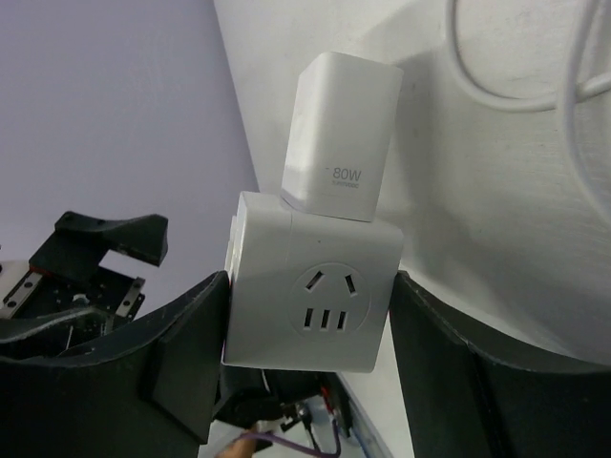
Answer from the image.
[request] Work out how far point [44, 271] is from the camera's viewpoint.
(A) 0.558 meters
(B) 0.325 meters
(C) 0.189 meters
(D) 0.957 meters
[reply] (B) 0.325 meters
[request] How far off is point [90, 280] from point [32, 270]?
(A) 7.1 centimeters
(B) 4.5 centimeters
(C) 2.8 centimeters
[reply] (B) 4.5 centimeters
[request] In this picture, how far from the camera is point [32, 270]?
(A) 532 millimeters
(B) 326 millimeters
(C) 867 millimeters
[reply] (B) 326 millimeters
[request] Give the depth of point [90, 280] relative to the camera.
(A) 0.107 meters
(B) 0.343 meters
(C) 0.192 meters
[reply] (B) 0.343 meters
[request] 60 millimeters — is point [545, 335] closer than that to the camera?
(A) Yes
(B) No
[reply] (B) No
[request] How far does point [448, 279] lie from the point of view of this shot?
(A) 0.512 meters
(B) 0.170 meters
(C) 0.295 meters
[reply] (B) 0.170 meters
